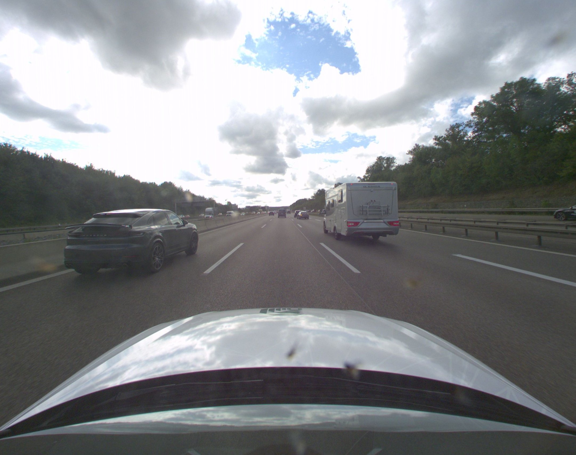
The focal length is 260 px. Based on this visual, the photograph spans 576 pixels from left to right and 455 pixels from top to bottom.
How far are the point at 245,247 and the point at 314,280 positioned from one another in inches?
229

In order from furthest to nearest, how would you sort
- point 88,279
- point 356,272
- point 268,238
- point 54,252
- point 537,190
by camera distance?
1. point 537,190
2. point 268,238
3. point 356,272
4. point 88,279
5. point 54,252

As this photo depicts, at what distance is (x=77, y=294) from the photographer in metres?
4.10

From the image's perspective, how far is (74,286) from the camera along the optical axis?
13.4 ft

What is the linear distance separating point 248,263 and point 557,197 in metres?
34.6

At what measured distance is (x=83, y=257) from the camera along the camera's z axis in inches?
166

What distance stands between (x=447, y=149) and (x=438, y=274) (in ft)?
229

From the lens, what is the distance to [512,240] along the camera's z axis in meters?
12.5

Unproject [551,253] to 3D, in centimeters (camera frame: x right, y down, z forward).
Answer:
(867, 80, 901)

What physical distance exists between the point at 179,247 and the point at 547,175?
39744mm

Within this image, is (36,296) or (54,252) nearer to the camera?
(54,252)

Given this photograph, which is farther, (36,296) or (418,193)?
(418,193)

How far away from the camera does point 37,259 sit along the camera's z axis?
12.7 feet

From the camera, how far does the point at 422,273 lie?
6.28m

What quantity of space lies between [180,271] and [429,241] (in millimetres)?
11059

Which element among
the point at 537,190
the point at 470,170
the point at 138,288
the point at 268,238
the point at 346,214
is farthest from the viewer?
the point at 470,170

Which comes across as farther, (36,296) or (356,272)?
(356,272)

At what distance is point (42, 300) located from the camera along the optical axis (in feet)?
13.1

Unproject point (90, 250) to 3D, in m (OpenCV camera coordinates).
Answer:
(-3.34, 0.38, 4.27)

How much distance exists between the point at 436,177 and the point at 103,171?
83.0 metres

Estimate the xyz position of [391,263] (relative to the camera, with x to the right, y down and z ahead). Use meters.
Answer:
(2.84, 0.98, 7.42)

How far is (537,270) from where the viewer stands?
6.55m

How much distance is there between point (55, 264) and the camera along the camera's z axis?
155 inches
